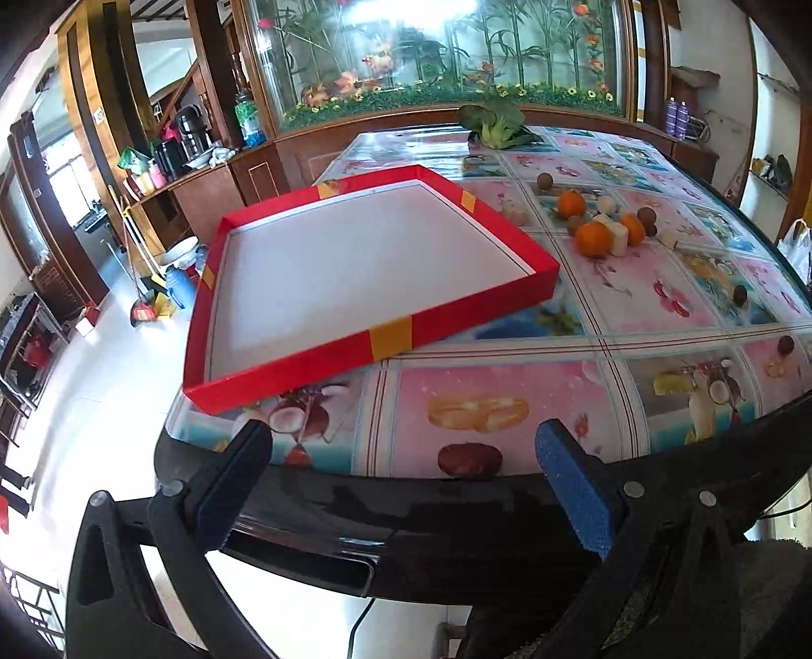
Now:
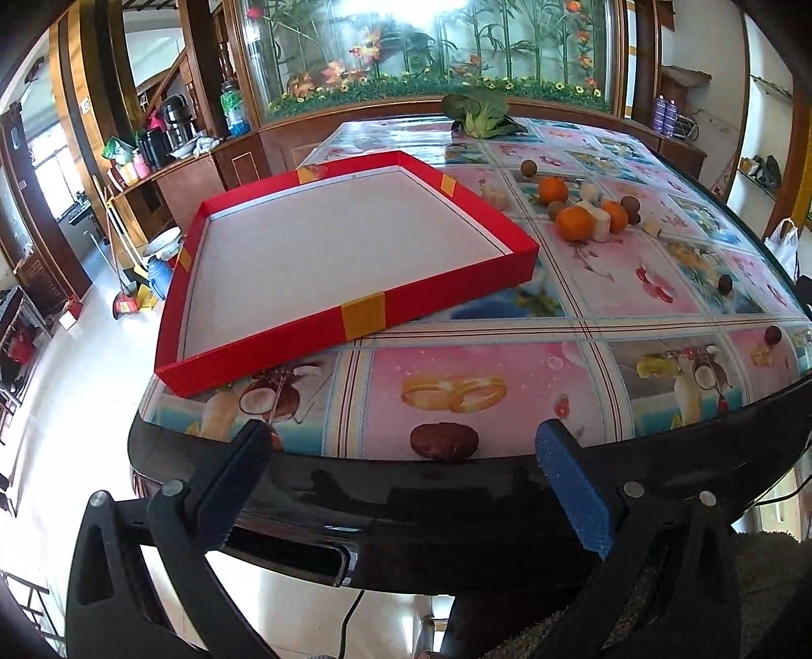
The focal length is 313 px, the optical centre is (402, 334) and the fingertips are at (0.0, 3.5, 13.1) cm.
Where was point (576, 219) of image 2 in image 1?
[595, 234]
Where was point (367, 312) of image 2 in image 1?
[394, 334]
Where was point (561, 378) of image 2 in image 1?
[580, 396]
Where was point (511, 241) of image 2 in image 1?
[534, 260]
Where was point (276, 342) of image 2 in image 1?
[303, 363]
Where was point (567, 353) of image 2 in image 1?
[586, 371]
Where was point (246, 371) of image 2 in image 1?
[274, 390]
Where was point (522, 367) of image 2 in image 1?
[543, 386]
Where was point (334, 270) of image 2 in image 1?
[359, 290]
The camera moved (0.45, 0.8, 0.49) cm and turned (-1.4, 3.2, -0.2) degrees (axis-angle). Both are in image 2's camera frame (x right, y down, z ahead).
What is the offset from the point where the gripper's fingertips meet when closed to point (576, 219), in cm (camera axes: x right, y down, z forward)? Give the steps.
Match in image 1: (595, 234)
Lens distortion: too large to triangulate
Depth by eye ≈ 21.8 cm
Right of the camera ≈ 14.4 cm
Down from the camera ≈ -9.5 cm
From the fingertips = (right, down, depth) - fingertips = (14.4, -9.5, 21.8) - (0.0, 3.5, 13.1) = (14.4, -13.0, 8.7) cm
Between the fingers? no
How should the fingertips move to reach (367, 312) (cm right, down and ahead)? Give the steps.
Match in image 1: (394, 334)
Lens distortion: too large to triangulate
Depth by eye ≈ 16.7 cm
Right of the camera = (x - centre x) · depth / focal length = (367 - 402) · 16.7 / 313 = -1.9 cm
Down from the camera = (y - centre y) · depth / focal length = (312 - 334) · 16.7 / 313 = -1.2 cm
From the fingertips = (right, down, depth) - fingertips = (-1.9, -1.2, 16.7) - (0.0, 3.5, 13.1) = (-1.9, -4.7, 3.6) cm
Between the fingers? no
